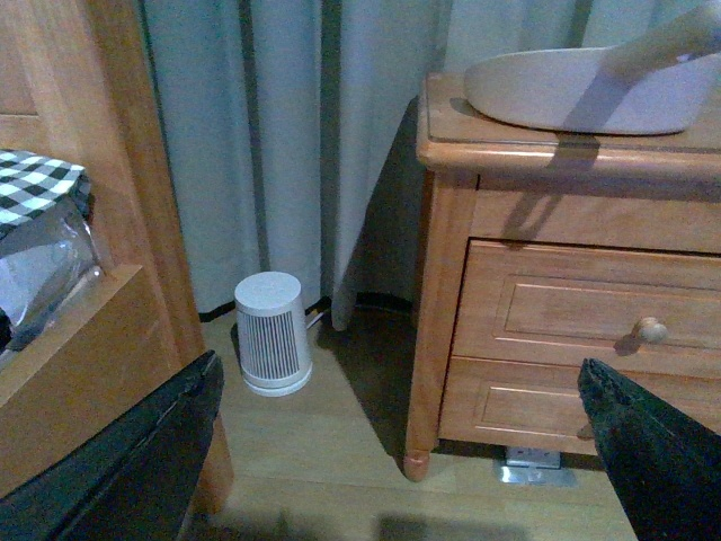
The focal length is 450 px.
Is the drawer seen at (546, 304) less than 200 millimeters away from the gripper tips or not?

no

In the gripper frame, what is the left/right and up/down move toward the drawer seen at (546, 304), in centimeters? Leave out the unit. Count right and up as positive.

[+18.1, -18.2]

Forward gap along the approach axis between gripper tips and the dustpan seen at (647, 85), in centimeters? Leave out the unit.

31.1

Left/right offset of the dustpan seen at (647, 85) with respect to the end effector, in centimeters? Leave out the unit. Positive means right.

+22.4

